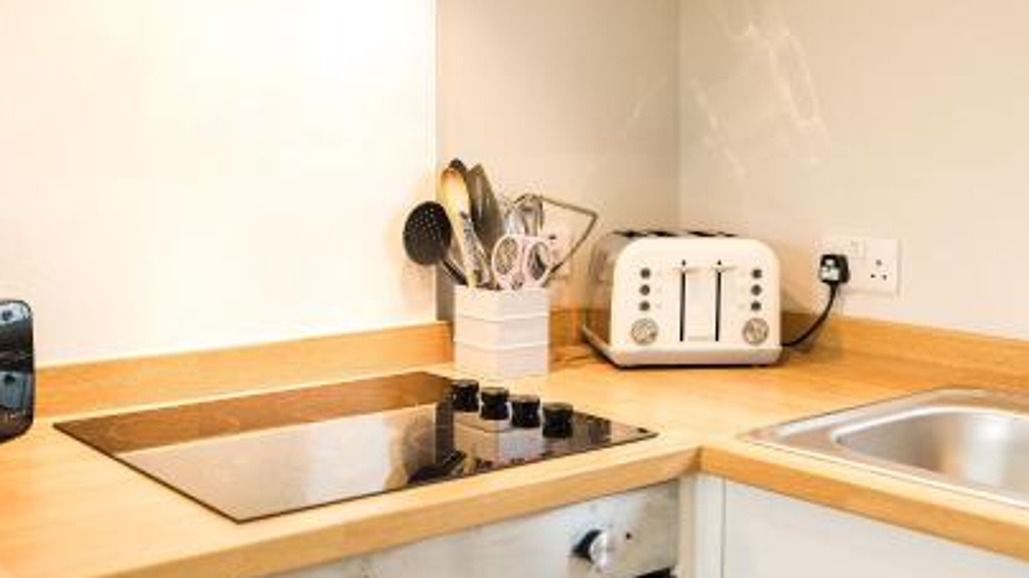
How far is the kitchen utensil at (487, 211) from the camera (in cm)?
209.6
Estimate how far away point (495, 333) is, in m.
2.016
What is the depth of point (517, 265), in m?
2.014
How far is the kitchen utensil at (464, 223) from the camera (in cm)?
205.1
